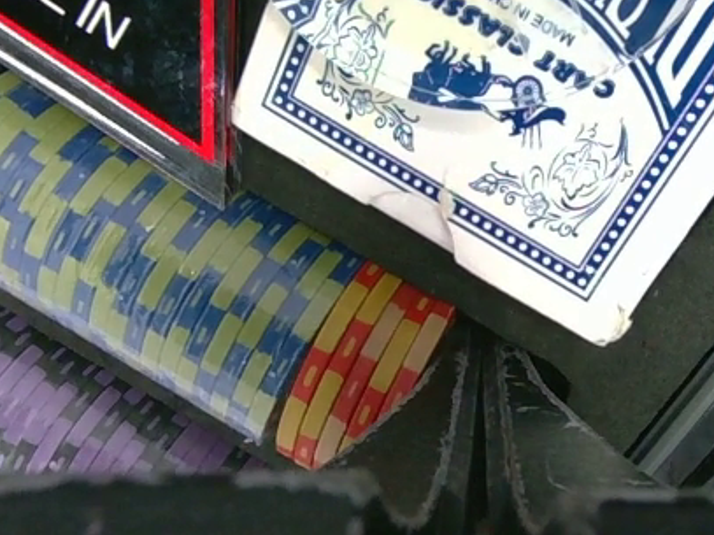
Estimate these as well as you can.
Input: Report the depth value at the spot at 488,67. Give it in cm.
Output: About 9.5 centimeters from the camera.
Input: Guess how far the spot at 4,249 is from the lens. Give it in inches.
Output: 5.1 inches or so.
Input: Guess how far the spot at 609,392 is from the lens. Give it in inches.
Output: About 4.6 inches.
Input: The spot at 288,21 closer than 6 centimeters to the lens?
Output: No
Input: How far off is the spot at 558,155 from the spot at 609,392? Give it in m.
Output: They're about 0.042 meters apart.
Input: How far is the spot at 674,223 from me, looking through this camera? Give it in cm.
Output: It's 9.6 centimeters away.
